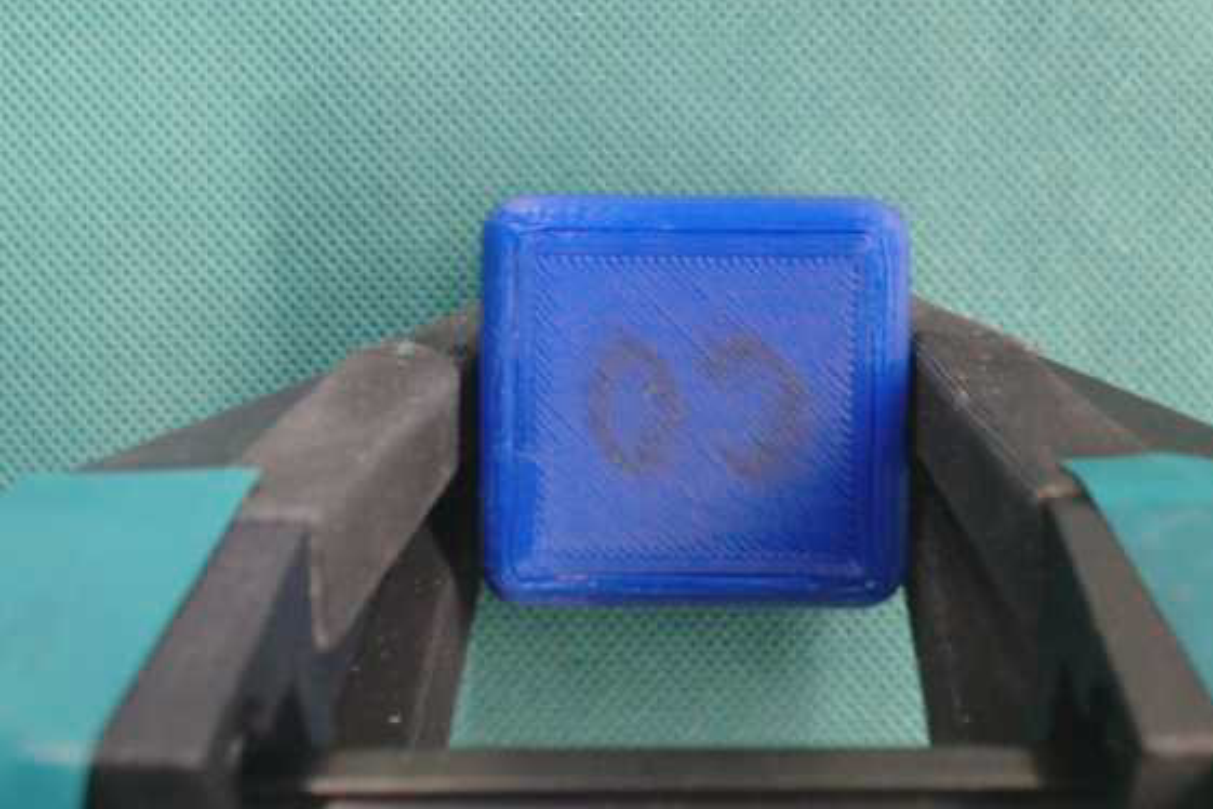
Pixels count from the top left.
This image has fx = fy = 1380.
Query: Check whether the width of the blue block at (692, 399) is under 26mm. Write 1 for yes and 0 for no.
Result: 0
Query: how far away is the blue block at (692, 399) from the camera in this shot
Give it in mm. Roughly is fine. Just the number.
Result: 127
